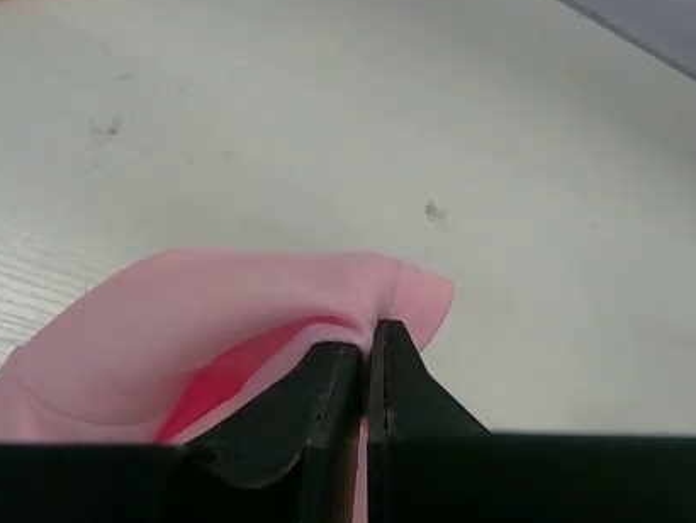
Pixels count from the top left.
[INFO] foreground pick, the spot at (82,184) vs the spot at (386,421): spot at (386,421)
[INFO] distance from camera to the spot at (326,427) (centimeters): 9
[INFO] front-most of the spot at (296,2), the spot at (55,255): spot at (55,255)
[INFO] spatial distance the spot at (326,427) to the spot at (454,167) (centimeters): 36
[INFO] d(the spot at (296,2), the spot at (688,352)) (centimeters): 37
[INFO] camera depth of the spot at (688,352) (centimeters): 47
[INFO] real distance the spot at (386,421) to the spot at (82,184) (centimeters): 28
